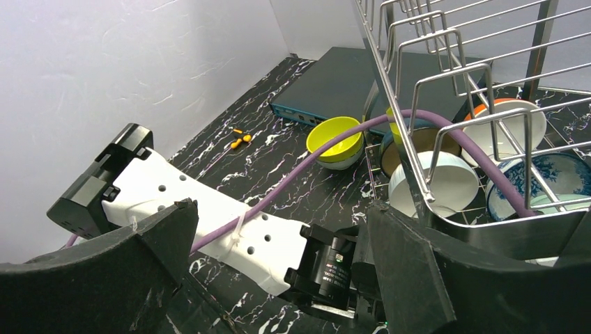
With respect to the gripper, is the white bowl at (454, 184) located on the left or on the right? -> right
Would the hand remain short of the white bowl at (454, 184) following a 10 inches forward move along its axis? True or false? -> False
